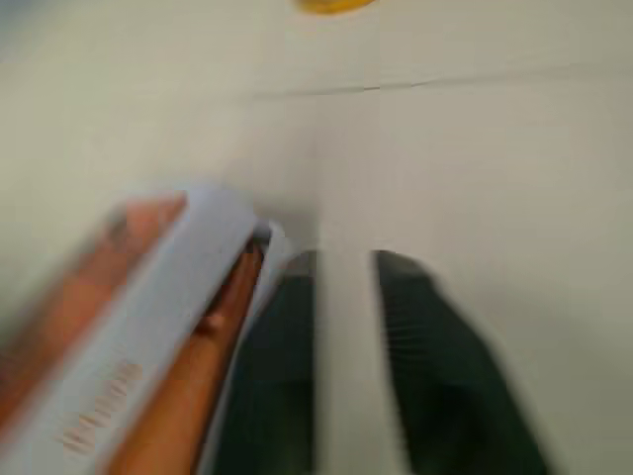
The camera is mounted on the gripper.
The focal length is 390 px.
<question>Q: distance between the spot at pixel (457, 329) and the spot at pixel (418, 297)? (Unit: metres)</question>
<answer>0.009 m</answer>
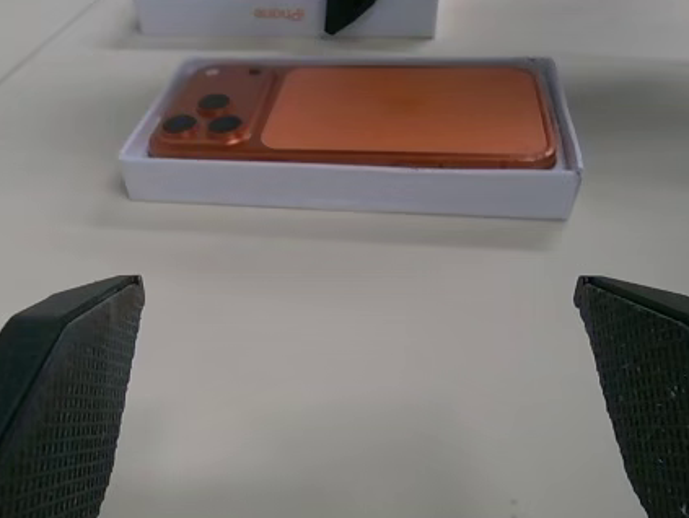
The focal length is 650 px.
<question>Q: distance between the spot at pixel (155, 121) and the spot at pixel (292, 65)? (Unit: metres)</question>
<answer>0.067 m</answer>
